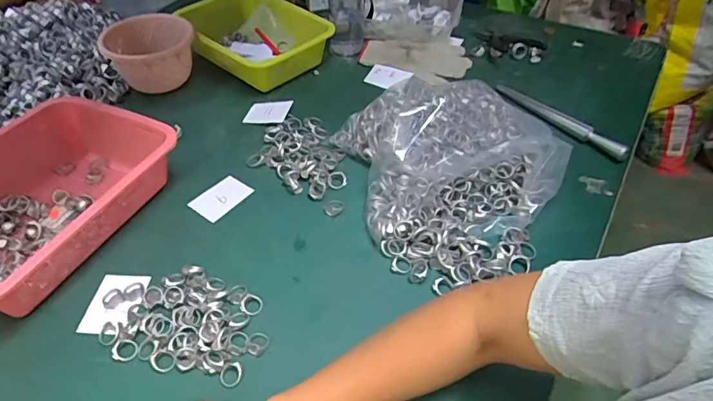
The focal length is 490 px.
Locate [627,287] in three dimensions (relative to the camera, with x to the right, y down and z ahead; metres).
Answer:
(0.166, 0.053, 0.298)

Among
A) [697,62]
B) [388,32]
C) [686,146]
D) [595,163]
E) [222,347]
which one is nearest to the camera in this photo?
[222,347]

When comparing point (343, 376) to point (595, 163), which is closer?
point (343, 376)

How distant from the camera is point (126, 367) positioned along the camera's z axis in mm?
491

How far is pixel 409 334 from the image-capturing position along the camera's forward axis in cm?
41.2

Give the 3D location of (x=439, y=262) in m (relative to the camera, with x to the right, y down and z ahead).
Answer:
(0.097, 0.072, 0.568)

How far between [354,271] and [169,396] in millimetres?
232

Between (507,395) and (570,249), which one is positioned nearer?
(507,395)

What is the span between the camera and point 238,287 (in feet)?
1.81

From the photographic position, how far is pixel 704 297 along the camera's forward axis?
9.13 inches

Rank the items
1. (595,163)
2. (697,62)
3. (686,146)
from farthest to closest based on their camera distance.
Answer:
(686,146) → (697,62) → (595,163)

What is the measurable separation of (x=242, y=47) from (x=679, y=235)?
1.67 meters

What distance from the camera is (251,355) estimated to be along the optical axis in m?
0.49

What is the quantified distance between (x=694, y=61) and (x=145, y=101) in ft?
5.60

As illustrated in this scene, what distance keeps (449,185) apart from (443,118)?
155mm

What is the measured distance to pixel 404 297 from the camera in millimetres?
547

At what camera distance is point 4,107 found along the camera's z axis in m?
0.79

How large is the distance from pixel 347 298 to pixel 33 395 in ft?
1.06

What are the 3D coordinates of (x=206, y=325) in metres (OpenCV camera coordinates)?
(-0.156, 0.130, 0.510)

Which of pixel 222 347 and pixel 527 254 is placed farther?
pixel 527 254

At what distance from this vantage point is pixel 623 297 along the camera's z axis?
299 mm

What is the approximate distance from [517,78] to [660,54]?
0.31 metres

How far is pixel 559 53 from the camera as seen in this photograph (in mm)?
924
